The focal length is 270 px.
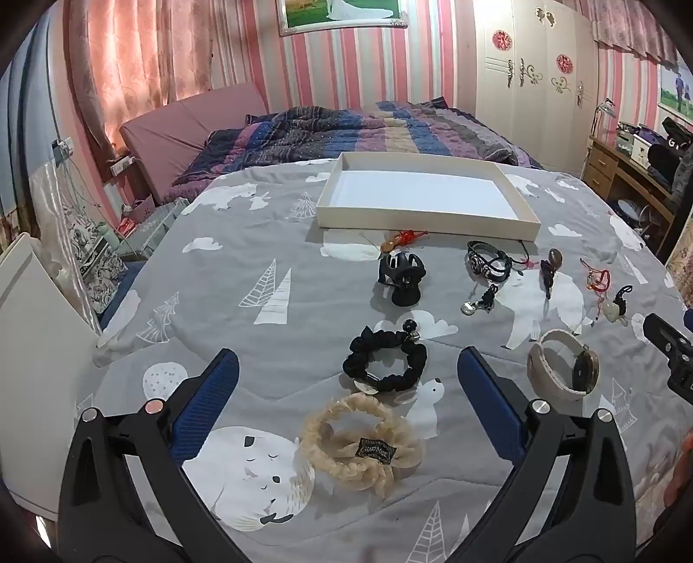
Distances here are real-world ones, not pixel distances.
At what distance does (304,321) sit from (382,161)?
0.39 meters

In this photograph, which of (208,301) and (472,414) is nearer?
(472,414)

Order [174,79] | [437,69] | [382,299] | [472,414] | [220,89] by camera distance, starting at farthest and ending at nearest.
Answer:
[437,69], [220,89], [174,79], [382,299], [472,414]

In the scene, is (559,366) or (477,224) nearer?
(559,366)

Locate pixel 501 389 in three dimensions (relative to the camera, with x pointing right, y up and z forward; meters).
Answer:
(0.053, -0.039, 0.074)

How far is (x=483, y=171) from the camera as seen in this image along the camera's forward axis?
0.47m

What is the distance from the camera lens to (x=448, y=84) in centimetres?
222.5

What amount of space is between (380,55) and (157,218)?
2611 mm

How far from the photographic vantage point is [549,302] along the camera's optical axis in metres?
0.25

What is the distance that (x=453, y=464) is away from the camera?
151 millimetres

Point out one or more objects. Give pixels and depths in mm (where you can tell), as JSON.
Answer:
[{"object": "shallow white box", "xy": [426, 218], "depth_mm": 336}, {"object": "black scrunchie", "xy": [383, 364], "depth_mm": 222}, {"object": "white panel", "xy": [39, 346]}, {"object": "beige scrunchie", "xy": [361, 446], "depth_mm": 161}, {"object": "white-strapped watch", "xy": [563, 368], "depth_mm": 189}]

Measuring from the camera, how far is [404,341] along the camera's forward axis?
22.9 centimetres

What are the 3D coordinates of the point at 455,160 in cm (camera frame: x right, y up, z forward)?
(22.4, 23.7, 47.9)

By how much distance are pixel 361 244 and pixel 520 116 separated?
8.901ft

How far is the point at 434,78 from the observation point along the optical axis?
7.234 ft

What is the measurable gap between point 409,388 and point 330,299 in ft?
0.41

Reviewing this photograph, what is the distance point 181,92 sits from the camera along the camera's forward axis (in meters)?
1.35

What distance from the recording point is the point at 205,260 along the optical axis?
34.1 cm
